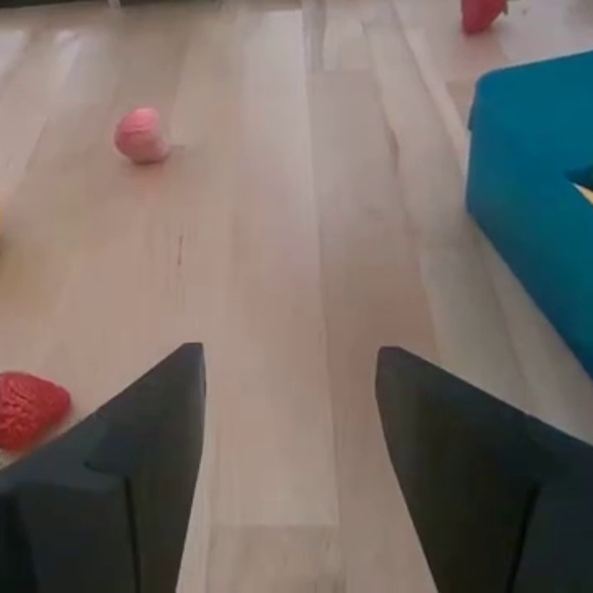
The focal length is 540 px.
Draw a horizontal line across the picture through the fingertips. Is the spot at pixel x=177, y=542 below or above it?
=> The spot at pixel x=177, y=542 appears below the fingertips in the picture.
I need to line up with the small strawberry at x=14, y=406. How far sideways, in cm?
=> Probably 9.9 centimetres to the left.
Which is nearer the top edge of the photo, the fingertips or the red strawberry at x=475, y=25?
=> The red strawberry at x=475, y=25 is closer to the top edge than the fingertips.
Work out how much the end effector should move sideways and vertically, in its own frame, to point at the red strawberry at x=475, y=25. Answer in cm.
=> You'd move 16.9 centimetres to the right and 10.4 centimetres up.
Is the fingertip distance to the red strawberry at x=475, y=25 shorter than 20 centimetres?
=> No.
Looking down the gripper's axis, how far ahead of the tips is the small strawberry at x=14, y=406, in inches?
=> Still 3.4 inches.
